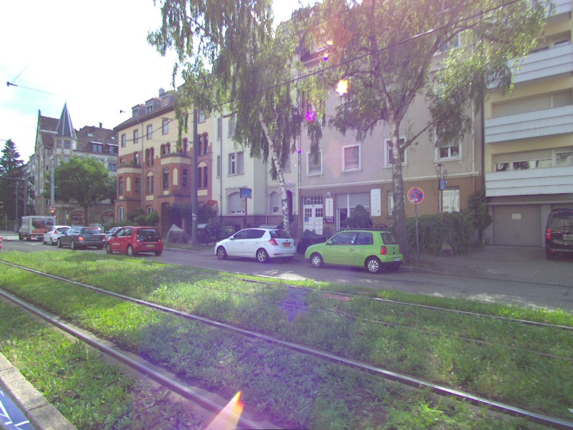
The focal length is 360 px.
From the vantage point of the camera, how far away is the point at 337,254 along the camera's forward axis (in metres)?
12.7

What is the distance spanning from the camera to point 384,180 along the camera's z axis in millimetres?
23948

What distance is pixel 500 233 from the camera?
20.0 metres

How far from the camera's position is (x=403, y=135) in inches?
918

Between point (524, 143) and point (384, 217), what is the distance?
28.2 ft

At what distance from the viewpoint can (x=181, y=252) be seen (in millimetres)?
22010

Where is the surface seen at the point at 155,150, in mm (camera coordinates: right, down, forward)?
(-16051, -7685, 43249)

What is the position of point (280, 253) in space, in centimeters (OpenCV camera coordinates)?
(-26, 153, 1483)

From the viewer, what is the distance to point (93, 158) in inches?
2481

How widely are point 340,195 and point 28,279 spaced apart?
20550 mm

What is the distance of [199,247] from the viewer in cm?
2229

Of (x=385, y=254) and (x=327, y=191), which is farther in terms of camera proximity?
(x=327, y=191)

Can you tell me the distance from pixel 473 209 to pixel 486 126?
4.42 meters

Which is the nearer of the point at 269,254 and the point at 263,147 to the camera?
the point at 269,254

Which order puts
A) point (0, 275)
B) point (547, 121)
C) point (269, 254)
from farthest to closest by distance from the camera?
point (547, 121), point (269, 254), point (0, 275)

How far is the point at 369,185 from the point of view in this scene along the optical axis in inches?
975

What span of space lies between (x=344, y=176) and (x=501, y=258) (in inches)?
514

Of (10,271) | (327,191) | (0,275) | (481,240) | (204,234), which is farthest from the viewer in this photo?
(327,191)

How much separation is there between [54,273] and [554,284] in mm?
14655

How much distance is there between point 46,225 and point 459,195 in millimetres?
34274

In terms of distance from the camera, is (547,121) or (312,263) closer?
(312,263)

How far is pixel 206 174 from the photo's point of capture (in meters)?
37.1

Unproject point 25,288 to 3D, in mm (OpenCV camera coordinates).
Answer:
(-5913, 1609, 7936)
